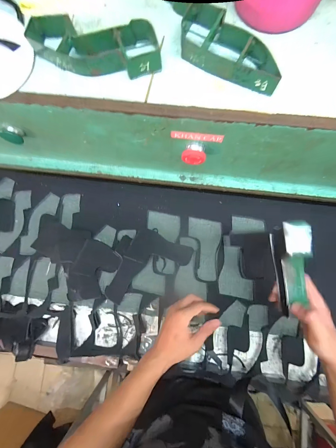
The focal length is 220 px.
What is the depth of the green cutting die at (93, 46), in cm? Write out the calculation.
Opposite edges: (28, 40), (160, 48)
True span ≈ 17.7 cm
Span in pixels = √((160 − 28)² + (48 − 40)²) = 132 px
Distance = focal length × true span / span in pixels = 220 × 17.7 / 132 = 29.5 cm
